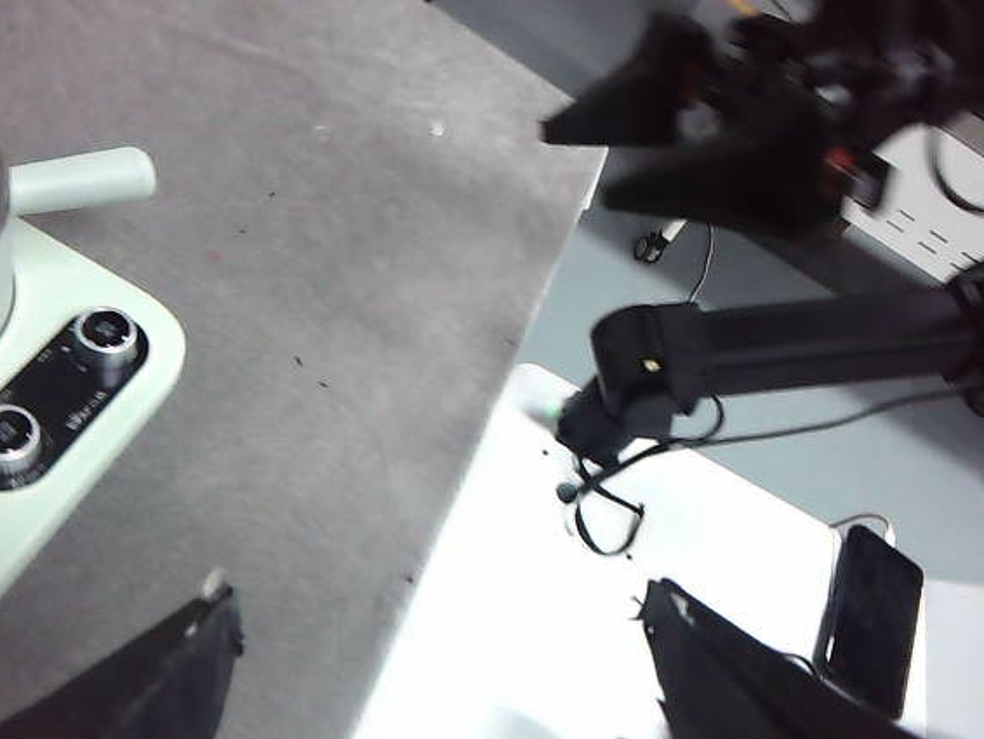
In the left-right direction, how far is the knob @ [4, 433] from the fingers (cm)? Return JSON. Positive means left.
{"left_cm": 22.9}
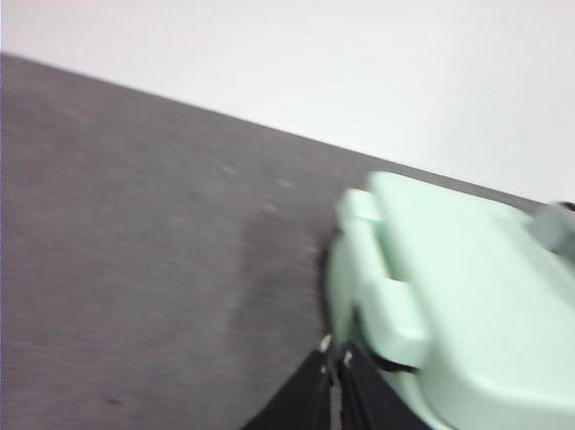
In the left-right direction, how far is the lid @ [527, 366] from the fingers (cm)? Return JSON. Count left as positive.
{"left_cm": -9.4}
